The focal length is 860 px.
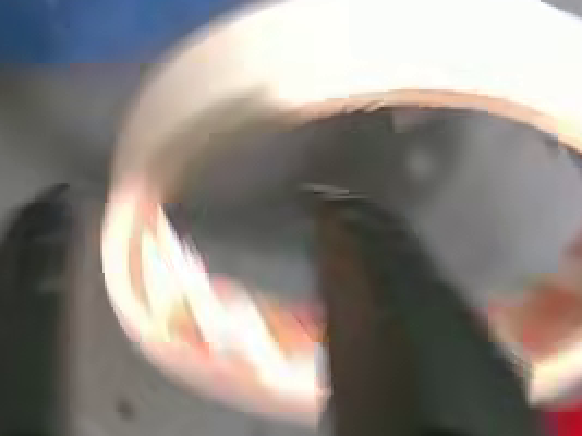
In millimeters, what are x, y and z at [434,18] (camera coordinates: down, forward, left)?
(-27, 121, -19)

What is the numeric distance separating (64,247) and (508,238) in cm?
10.6

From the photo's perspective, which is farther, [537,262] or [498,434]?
[537,262]

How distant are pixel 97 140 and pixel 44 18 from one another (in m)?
0.030

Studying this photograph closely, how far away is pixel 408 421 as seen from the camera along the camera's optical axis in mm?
93

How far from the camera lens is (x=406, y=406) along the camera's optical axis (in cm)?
9.4

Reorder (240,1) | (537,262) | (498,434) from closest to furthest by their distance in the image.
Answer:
(498,434), (240,1), (537,262)

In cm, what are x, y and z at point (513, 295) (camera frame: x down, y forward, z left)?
(1.5, 18.1, -4.3)

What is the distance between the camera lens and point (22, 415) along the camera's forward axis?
81 mm

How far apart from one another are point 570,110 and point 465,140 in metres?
0.049

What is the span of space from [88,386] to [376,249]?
0.116 m

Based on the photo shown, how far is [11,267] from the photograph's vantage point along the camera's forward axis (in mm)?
101

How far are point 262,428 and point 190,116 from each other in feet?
0.370

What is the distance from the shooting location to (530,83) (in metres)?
0.123

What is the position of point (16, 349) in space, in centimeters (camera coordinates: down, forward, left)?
(1.4, 8.8, 2.9)

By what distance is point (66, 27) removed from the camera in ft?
0.485

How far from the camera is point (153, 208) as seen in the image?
0.133 m

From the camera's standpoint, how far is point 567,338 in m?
0.153

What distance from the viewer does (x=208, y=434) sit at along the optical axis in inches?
8.46

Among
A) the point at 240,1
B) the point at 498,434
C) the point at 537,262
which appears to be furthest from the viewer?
the point at 537,262

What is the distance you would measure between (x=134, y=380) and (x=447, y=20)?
122 millimetres

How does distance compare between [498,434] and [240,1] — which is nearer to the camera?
[498,434]
